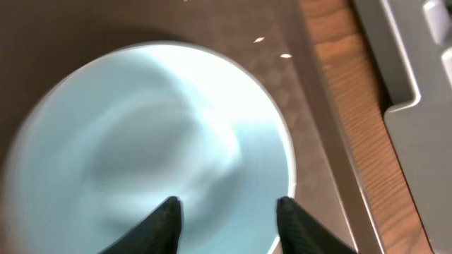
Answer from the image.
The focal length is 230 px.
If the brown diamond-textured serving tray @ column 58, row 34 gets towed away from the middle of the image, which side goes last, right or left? right
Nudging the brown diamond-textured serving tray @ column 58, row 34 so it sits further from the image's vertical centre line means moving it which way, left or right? left
